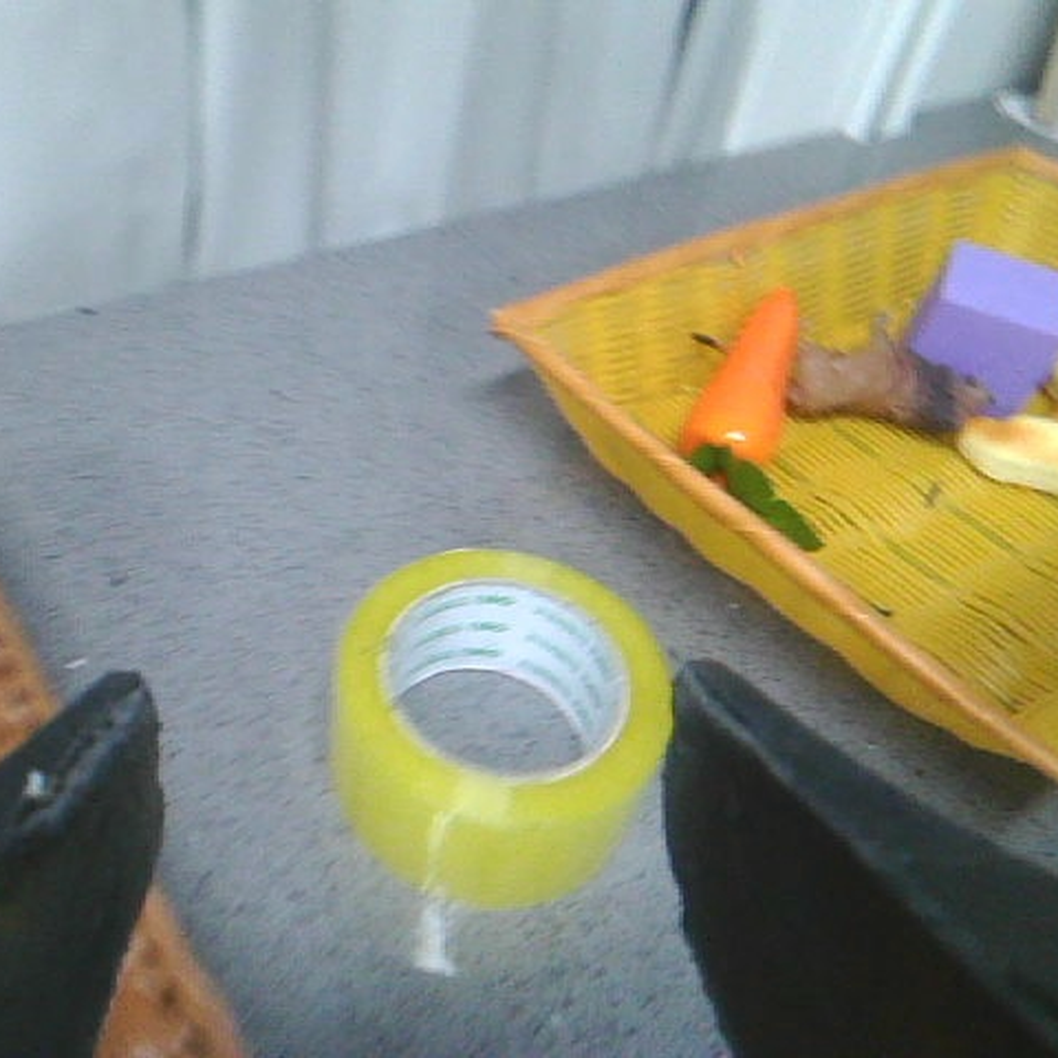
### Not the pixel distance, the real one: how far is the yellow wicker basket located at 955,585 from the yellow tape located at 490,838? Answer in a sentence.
distance from the yellow wicker basket located at 955,585 to the yellow tape located at 490,838 is roughly 25.8 cm

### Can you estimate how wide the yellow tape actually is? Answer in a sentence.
Width-wise, the yellow tape comes in at 10.0 cm.

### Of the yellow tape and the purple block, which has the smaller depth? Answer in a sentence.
Checking the yellow tape against the purple block, the one with less depth is the yellow tape.

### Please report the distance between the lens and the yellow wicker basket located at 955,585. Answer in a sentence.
In this image, the depth of the yellow wicker basket located at 955,585 is roughly 46.3 cm.

